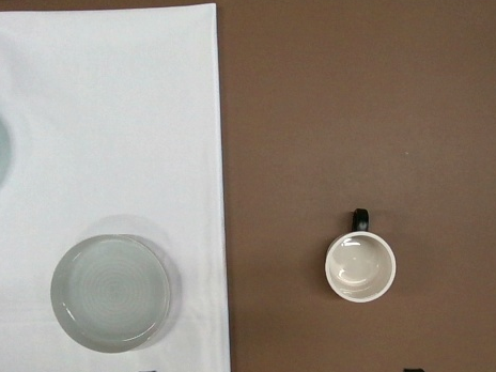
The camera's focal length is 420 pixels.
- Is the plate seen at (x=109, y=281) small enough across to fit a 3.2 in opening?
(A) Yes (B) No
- B
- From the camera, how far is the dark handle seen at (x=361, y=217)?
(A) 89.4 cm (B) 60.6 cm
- B
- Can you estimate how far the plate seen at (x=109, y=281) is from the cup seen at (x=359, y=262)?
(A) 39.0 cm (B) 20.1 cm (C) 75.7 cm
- A
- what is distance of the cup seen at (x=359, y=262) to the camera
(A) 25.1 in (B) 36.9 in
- A
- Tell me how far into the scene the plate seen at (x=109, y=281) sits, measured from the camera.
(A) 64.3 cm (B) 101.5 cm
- A
